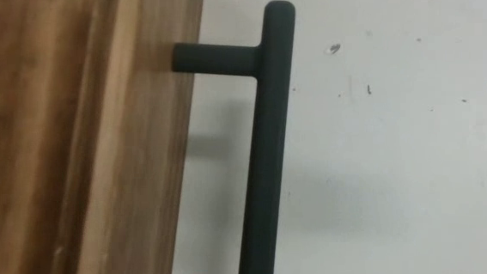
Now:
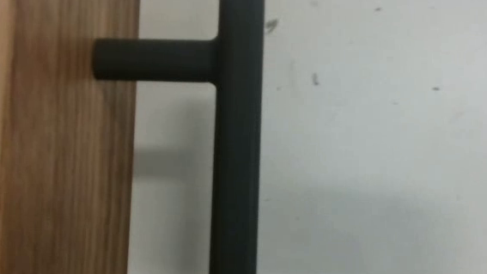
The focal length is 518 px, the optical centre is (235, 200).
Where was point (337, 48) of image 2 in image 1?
[386, 67]
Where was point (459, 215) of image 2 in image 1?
[480, 200]
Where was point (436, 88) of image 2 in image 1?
[465, 100]
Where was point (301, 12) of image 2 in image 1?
[359, 39]
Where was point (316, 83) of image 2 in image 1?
[369, 93]
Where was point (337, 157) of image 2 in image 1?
[383, 150]
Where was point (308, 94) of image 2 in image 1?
[362, 100]
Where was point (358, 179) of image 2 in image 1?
[399, 168]
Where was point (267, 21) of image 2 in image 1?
[331, 45]
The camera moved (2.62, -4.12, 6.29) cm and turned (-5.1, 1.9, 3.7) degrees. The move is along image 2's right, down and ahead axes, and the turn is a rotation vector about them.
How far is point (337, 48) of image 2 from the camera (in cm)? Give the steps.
Same point in image 1: (386, 67)
Lens distortion: small
Corrected for the turn = (386, 67) rotated by (5.1, -1.9, -3.7) degrees = (361, 9)
Disparity in y = 9 - 48 = -39 px
Pixels from centre = 9 - 200 = -191 px
Depth = (focal length * move down - pixels from centre * move ahead) / disparity = (518 * (-4.12) - (-191) * 6.29) / (-39) = (-2134.16 - (-1201.39)) / (-39) = -932.77 / (-39) = 23.9 cm
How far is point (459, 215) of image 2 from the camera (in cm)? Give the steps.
Same point in image 1: (480, 200)
Lens distortion: small
Corrected for the turn = (480, 200) rotated by (5.1, -1.9, -3.7) degrees = (459, 139)
Disparity in y = 139 - 215 = -76 px
Pixels from centre = 139 - 200 = -61 px
Depth = (focal length * move down - pixels from centre * move ahead) / disparity = (518 * (-4.12) - (-61) * 6.29) / (-76) = (-2134.16 - (-383.69)) / (-76) = -1750.47 / (-76) = 23.0 cm
